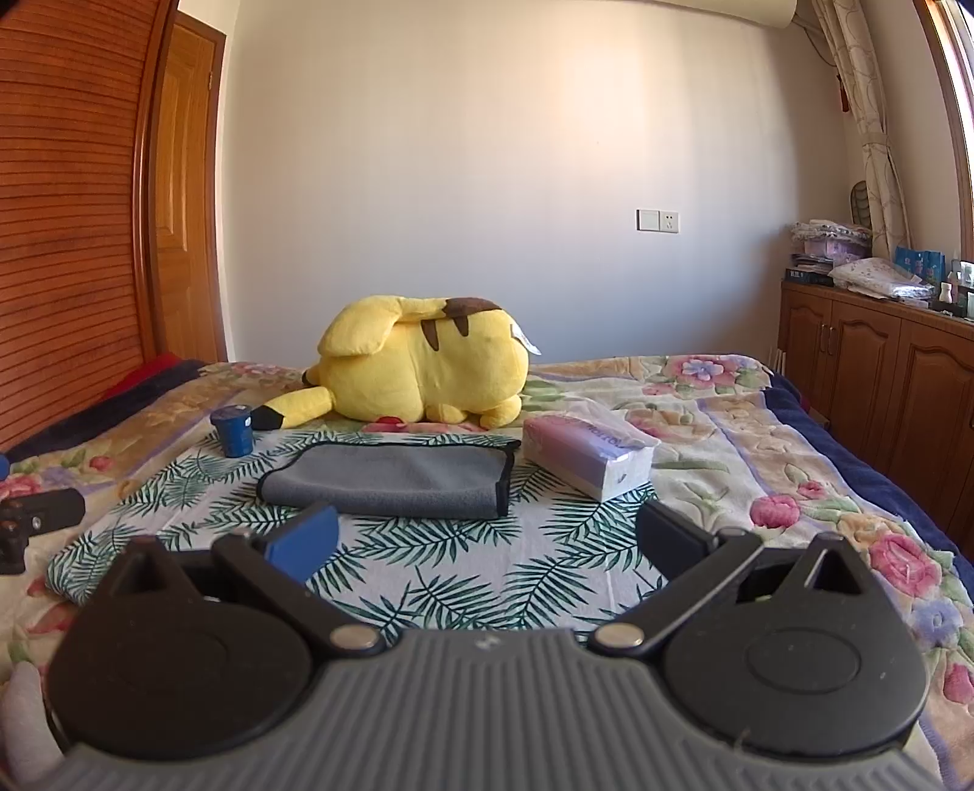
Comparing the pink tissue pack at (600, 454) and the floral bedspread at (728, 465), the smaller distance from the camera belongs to the pink tissue pack.
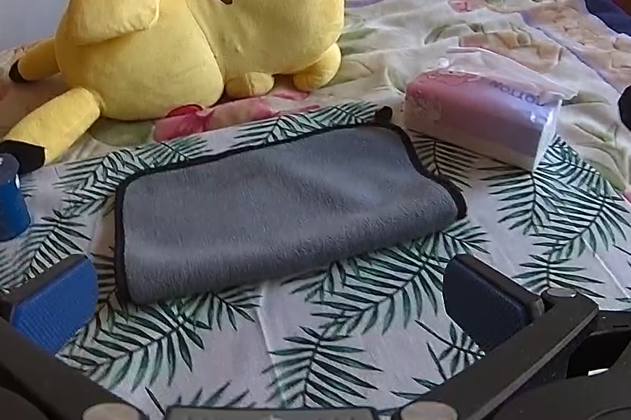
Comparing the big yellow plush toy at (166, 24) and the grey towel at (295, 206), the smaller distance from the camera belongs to the grey towel.
